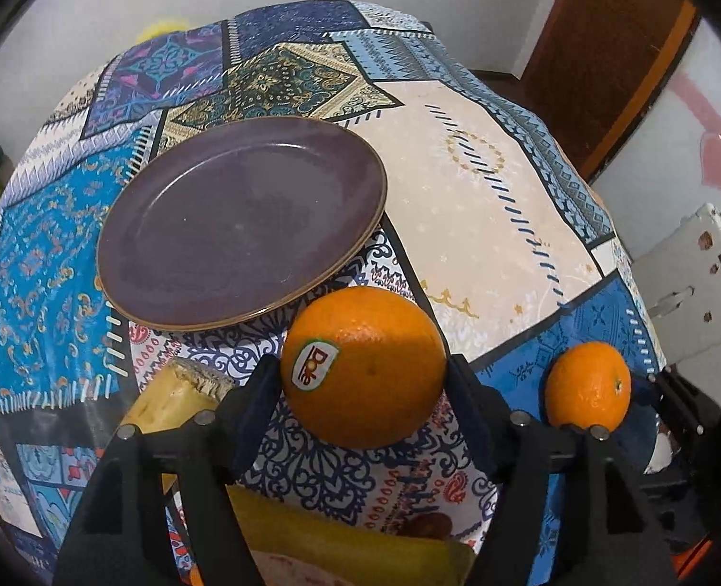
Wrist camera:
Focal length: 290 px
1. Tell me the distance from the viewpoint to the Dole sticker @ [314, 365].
Approximately 0.097m.
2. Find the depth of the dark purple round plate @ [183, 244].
About 0.154m from the camera.
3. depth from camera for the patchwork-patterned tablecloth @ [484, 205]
About 0.190m.
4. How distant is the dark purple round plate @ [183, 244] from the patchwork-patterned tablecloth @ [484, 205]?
About 0.202m.
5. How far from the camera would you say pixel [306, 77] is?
Maybe 0.254m.
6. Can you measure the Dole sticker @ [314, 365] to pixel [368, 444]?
Looks like 0.038m.
